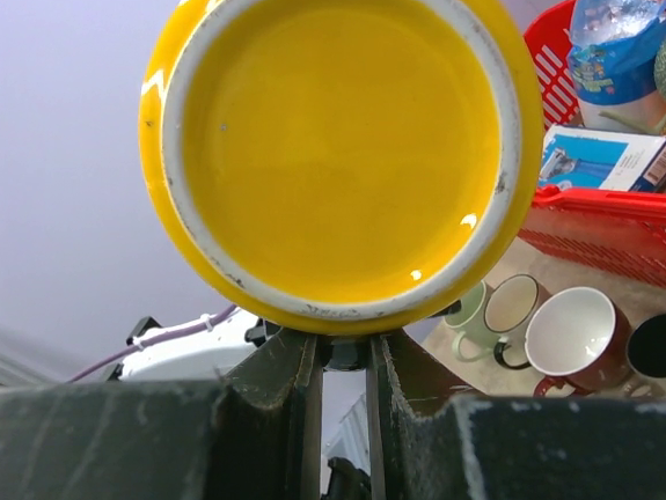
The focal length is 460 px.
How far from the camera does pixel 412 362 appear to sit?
87 mm

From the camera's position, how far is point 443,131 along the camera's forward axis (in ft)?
0.298

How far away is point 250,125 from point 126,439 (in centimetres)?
7.0

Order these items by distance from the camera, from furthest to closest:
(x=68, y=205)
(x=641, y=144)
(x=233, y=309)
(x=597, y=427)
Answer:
(x=68, y=205), (x=641, y=144), (x=233, y=309), (x=597, y=427)

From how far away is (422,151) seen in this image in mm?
92

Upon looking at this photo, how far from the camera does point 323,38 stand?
87 millimetres

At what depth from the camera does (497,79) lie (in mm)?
84

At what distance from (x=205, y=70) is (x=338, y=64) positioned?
25mm

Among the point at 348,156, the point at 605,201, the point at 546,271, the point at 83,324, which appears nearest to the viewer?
the point at 348,156

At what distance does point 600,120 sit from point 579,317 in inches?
9.64

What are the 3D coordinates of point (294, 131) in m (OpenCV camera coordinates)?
(-0.008, -0.024, 0.091)

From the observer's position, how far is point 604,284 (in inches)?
23.29

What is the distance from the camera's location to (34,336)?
2.631ft

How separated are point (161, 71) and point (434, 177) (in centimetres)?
5.7

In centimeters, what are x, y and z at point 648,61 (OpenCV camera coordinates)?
(34.2, -20.5, 47.5)

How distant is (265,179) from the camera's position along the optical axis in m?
0.093

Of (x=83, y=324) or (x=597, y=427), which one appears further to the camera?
(x=83, y=324)

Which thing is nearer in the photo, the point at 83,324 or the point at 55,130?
the point at 55,130

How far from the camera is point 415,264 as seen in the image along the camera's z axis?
0.097m

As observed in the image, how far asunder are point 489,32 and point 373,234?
0.145 ft

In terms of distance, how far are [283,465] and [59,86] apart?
0.813 m

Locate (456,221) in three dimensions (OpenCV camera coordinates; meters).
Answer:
(0.026, -0.006, 0.095)

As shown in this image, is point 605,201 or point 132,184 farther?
point 132,184
